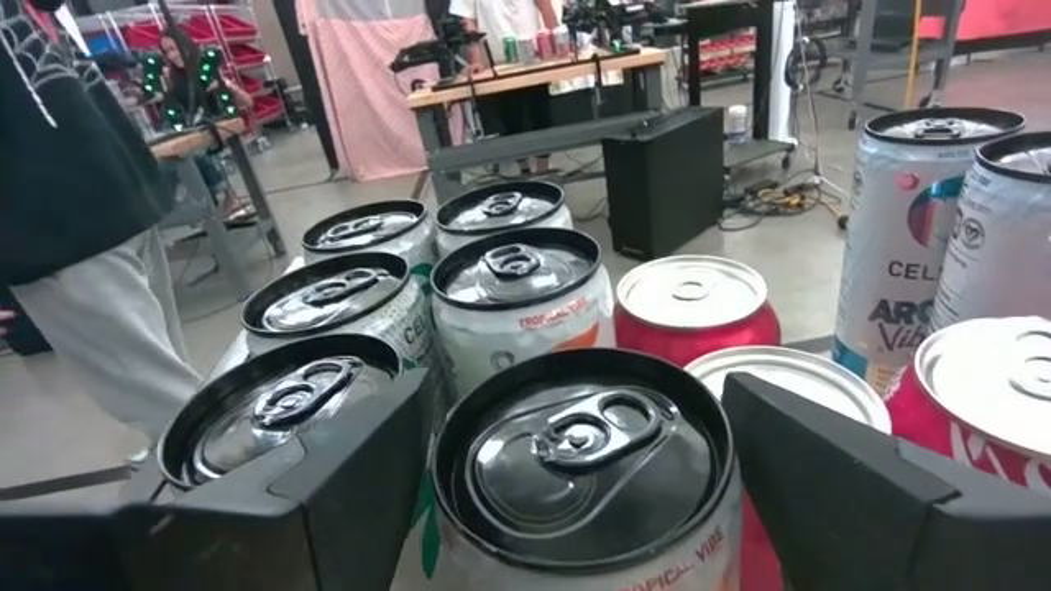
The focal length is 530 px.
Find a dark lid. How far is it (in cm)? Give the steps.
Pixel: (516, 270)
Edge pixels: (432, 284), (600, 253)
Size in the image = √((600 - 432)² + (284 - 253)²) = 171 px
Real size ≈ 5.3 cm
Depth = focal length · real size / size in the image = 530 · 5.3 / 171 = 16.4 cm
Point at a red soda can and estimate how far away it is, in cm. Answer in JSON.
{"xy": [969, 396], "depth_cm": 13.0}
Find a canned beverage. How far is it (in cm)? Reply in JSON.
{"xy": [917, 145], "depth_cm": 20.7}
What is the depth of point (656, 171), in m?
2.26
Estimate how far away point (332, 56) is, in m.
4.24
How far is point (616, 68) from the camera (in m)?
2.56
